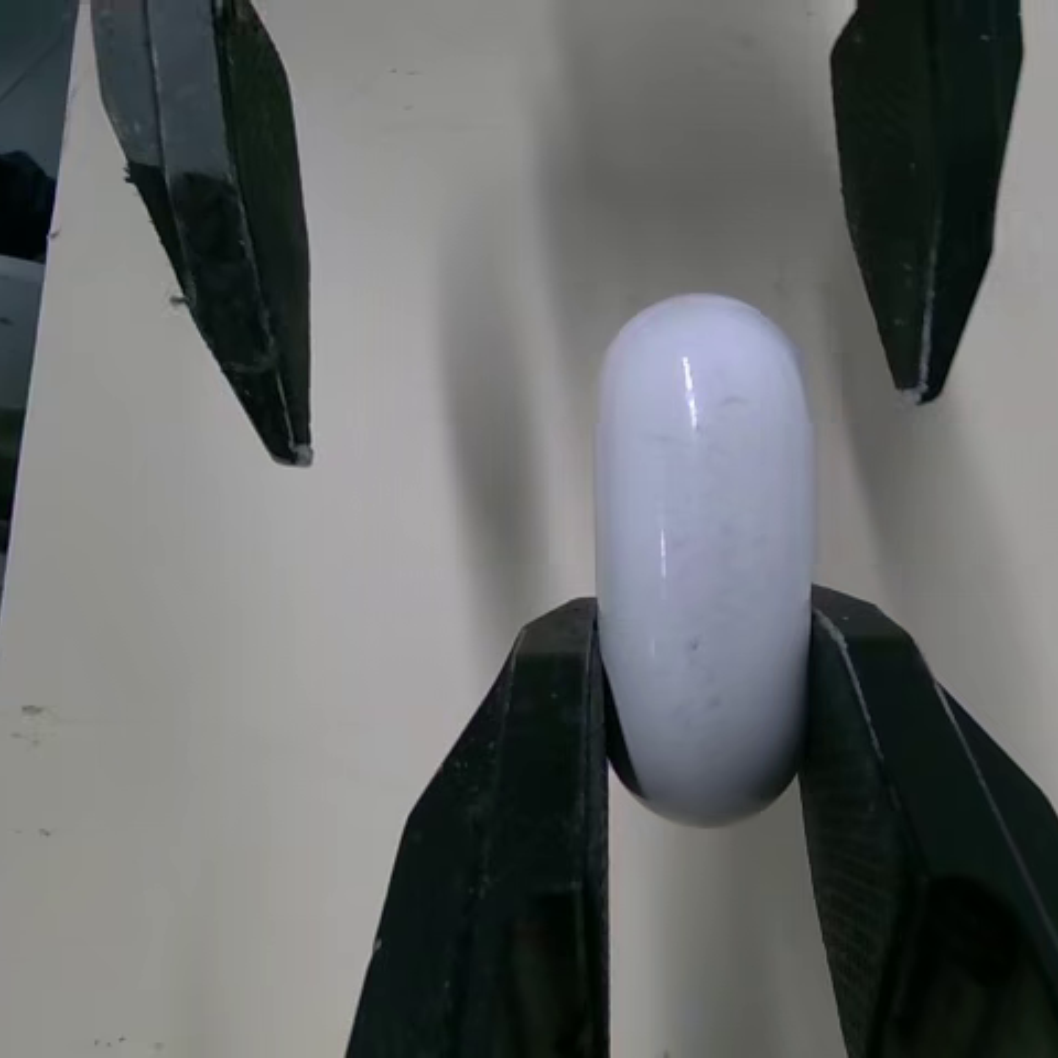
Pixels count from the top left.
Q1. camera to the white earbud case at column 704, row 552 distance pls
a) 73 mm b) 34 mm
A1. a)

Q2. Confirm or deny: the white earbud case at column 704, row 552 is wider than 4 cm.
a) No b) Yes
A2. a)

